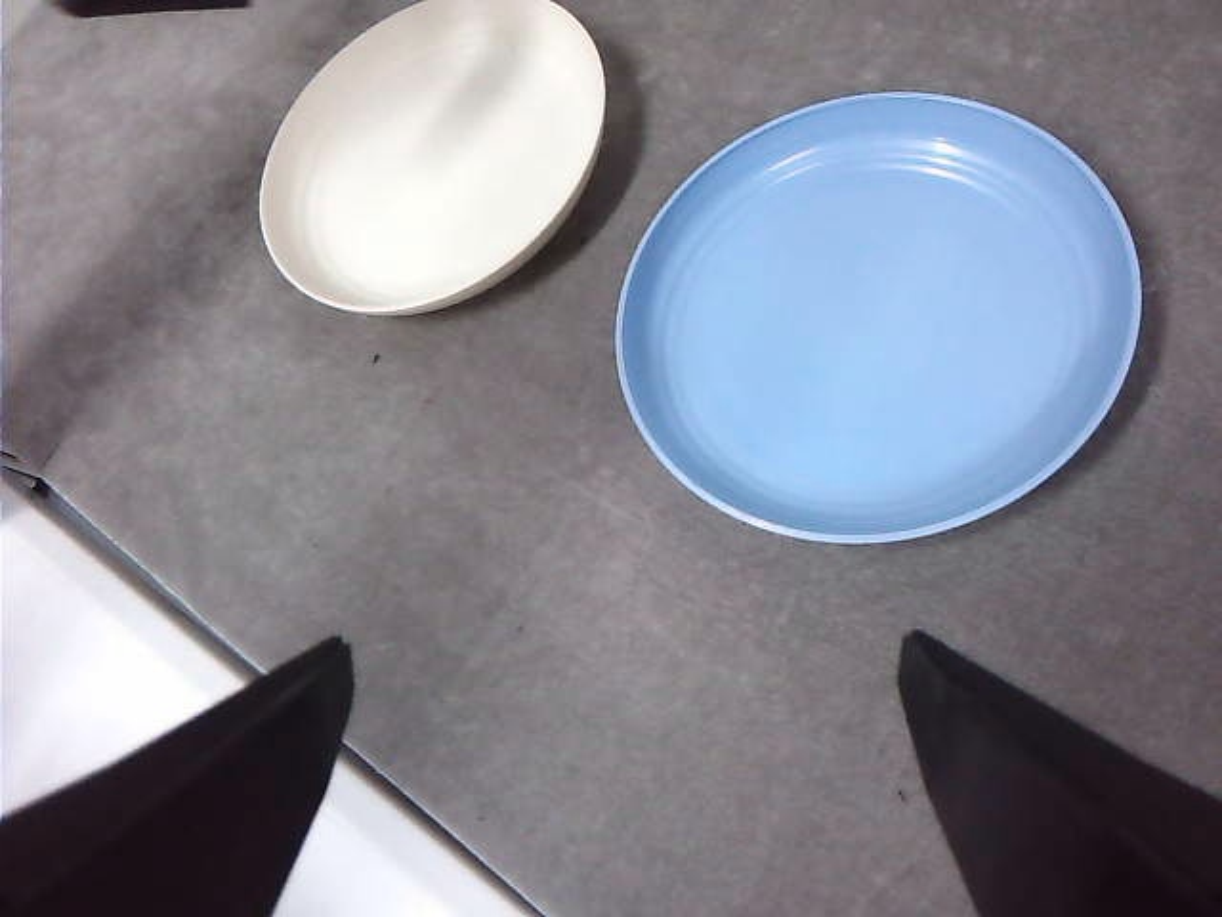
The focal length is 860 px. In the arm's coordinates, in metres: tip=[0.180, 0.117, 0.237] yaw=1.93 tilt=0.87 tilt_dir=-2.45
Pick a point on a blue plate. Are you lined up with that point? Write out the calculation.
Blue plate: at (881, 306)
Going straight down, the gripper lands at: (836, 783)
Error right in the picture ≈ 0.038 m
Error up in the picture ≈ 0.187 m
Picture right, in the arm's axes = (cos(yaw), sin(yaw)) = (cos(1.93), sin(1.93)) = (-0.352, 0.936)
Picture up, in the arm's axes = (-sin(yaw), cos(yaw)) = (-0.936, -0.352)
Move = error right · picture right + error up · picture up = 0.038 · (-0.352, 0.936) + 0.187 · (-0.936, -0.352) = (-0.188, -0.030) m
Goal = tip + move = (0.180, 0.117) + (-0.188, -0.030) = (-0.008, 0.087) m
Length of the move = √((-0.188)² + (-0.030)²) = 0.190 m
Lined up (within 0.02 m)? 0.190 ≥ 0.02, so no
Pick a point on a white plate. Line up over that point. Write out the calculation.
White plate: at (434, 151)
Going straight down, the gripper lands at: (836, 783)
Error right in the picture ≈ -0.182 m
Error up in the picture ≈ 0.323 m
Picture right, in the arm's axes = (cos(yaw), sin(yaw)) = (cos(1.93), sin(1.93)) = (-0.352, 0.936)
Picture up, in the arm's axes = (-sin(yaw), cos(yaw)) = (-0.936, -0.352)
Move = error right · picture right + error up · picture up = -0.182 · (-0.352, 0.936) + 0.323 · (-0.936, -0.352) = (-0.238, -0.284) m
Goal = tip + move = (0.180, 0.117) + (-0.238, -0.284) = (-0.058, -0.167) m
Length of the move = √((-0.238)² + (-0.284)²) = 0.371 m
Lined up before moving (within 0.02 m)? 0.371 ≥ 0.02, so no
